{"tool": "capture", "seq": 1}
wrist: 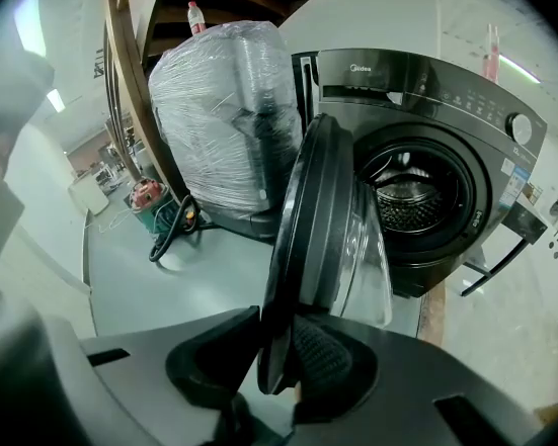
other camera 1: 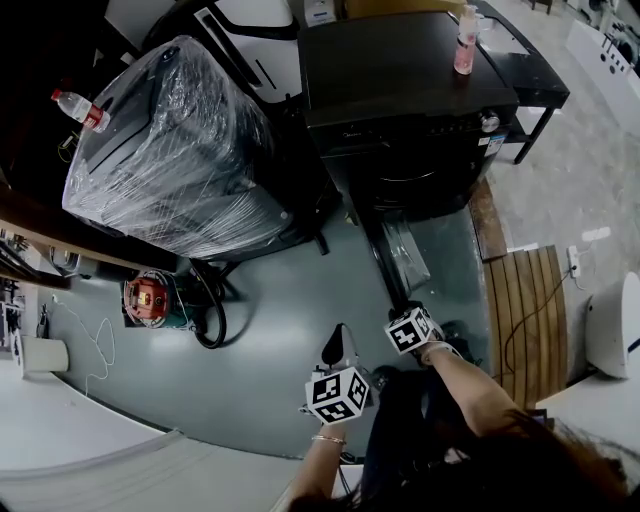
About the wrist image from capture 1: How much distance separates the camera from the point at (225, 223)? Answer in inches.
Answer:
Around 38.2 in
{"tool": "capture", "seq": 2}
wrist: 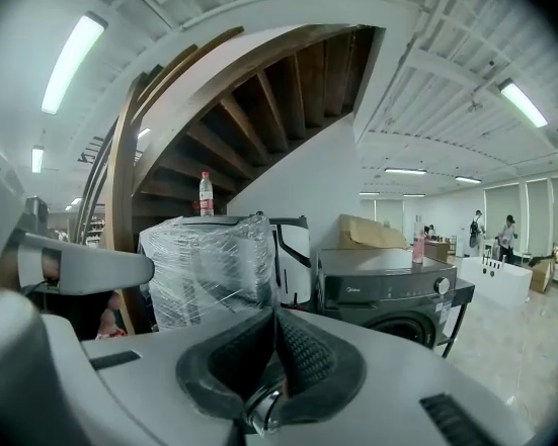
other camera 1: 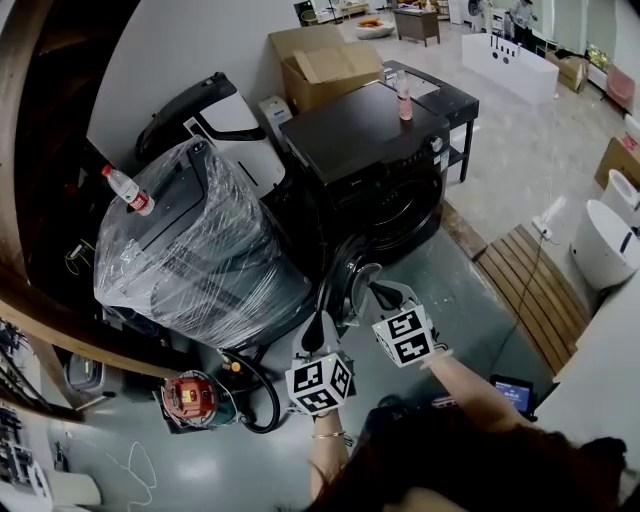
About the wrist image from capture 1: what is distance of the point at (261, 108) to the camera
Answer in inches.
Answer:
Around 20.9 in
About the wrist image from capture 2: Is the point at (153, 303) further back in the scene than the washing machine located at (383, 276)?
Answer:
Yes
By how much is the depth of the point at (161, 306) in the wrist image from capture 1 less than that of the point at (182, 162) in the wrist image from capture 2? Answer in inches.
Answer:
13.0 in
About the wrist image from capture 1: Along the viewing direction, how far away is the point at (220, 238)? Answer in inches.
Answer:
Around 40.2 in
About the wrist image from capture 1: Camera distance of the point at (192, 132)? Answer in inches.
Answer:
Around 23.3 in
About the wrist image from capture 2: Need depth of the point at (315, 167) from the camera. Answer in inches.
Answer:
Around 73.6 in
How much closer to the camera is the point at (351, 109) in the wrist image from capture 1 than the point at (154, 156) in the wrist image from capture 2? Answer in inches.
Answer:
18.7 in
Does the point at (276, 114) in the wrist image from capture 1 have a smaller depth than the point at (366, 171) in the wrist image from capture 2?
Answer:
Yes
